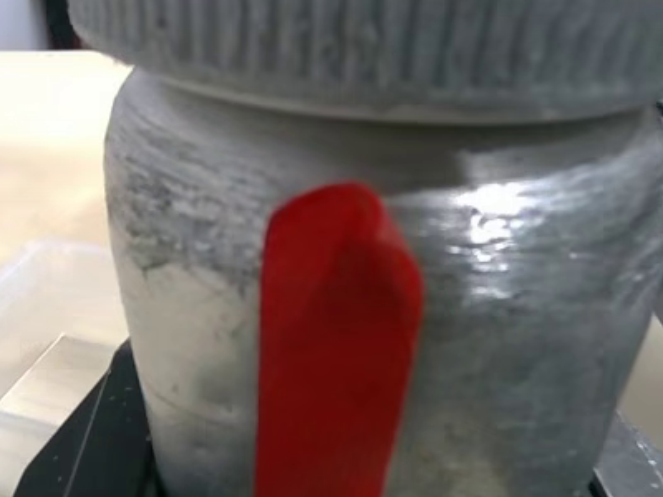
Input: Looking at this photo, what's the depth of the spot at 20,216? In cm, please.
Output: 38 cm.
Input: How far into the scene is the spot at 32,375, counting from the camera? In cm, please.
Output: 26 cm.
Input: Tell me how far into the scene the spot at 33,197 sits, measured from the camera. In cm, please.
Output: 40 cm.
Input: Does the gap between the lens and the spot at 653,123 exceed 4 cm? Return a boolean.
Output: True
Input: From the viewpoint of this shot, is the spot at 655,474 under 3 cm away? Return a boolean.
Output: False
